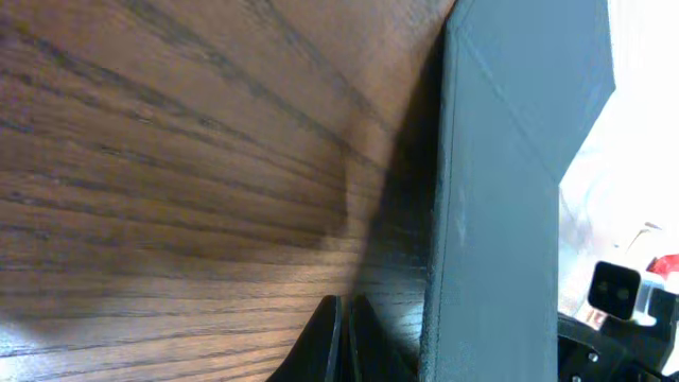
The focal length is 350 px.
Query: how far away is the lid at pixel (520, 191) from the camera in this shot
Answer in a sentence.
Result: I'd say 16.8 cm.
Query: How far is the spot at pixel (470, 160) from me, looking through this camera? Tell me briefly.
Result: About 11.8 cm from the camera.
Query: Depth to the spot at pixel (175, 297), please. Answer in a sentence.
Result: That's 8.5 cm.
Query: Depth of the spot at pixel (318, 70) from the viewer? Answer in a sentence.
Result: That's 8.5 cm.
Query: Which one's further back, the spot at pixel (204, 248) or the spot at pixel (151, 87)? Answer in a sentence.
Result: The farther one is the spot at pixel (204, 248).
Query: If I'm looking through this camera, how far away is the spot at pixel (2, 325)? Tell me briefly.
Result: Roughly 6.4 cm from the viewpoint.
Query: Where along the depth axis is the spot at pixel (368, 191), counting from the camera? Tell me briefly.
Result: Approximately 11.6 cm.
